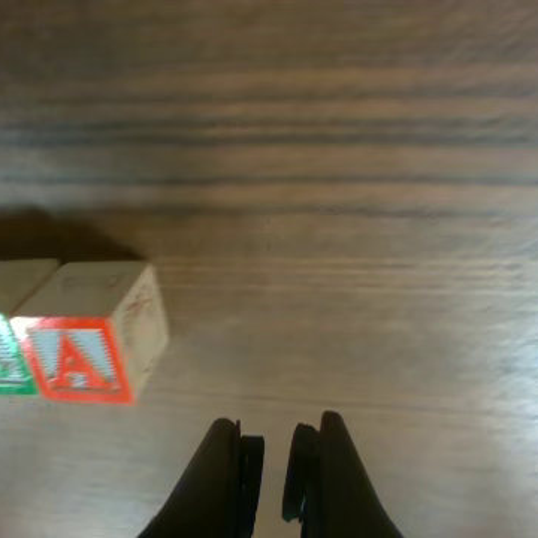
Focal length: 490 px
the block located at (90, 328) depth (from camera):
127 mm
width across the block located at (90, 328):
46 mm
